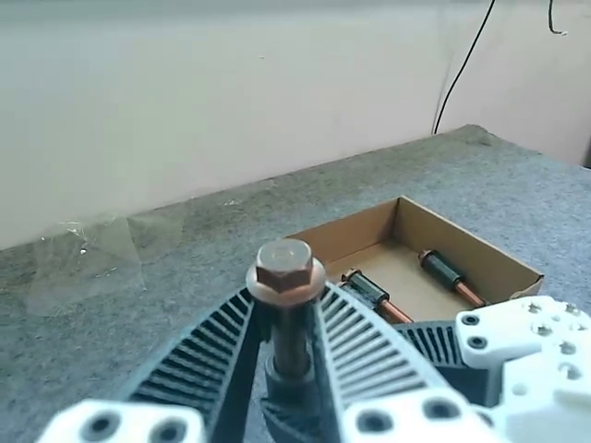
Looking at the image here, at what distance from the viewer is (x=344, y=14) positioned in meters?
0.608

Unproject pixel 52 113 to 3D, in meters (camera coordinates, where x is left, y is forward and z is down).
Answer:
(0.288, 0.494, -0.127)

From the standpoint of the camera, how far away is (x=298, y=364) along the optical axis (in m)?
0.125

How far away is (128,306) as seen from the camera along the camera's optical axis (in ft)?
1.443

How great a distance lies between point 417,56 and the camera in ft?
2.331

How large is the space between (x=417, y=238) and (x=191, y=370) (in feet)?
1.480

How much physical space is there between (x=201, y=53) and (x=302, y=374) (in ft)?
1.659

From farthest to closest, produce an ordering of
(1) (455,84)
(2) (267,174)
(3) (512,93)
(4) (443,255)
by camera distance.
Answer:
(3) (512,93)
(1) (455,84)
(2) (267,174)
(4) (443,255)

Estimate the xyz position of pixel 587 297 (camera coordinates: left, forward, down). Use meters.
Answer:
(-0.316, 0.450, 0.082)

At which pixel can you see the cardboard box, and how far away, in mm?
[503,269], 415 mm

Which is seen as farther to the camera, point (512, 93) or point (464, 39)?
point (512, 93)

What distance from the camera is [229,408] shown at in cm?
8.6

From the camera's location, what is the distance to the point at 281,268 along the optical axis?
0.378 ft

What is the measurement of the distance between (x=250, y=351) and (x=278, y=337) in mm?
13

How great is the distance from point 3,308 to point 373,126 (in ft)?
1.970

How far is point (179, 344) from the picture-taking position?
0.318 feet

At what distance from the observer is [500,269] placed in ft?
1.372

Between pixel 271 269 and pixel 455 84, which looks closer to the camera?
pixel 271 269
